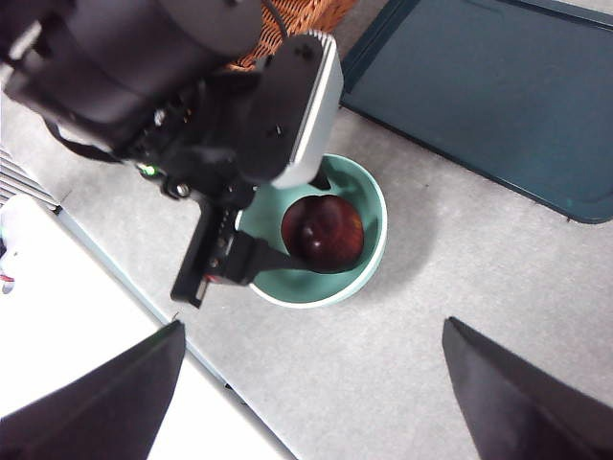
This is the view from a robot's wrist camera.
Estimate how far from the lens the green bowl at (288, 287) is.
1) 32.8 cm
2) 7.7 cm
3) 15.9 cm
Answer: 1
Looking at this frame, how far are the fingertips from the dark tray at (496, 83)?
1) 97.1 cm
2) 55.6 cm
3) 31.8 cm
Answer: 3
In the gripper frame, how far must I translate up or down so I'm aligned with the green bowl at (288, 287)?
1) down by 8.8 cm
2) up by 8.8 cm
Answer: 1
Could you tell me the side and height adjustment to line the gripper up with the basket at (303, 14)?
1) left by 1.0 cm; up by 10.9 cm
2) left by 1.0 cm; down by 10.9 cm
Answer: 1
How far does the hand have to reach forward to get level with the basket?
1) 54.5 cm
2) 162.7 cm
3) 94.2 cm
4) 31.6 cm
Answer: 4
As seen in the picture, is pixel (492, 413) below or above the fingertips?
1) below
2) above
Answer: 1
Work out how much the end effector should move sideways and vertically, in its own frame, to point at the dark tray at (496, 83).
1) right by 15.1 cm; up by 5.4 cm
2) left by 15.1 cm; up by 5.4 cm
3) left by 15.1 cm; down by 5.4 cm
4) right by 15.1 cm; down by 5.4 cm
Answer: 1
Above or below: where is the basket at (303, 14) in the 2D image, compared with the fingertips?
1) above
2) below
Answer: 1
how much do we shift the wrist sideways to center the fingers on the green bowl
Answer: left by 2.0 cm
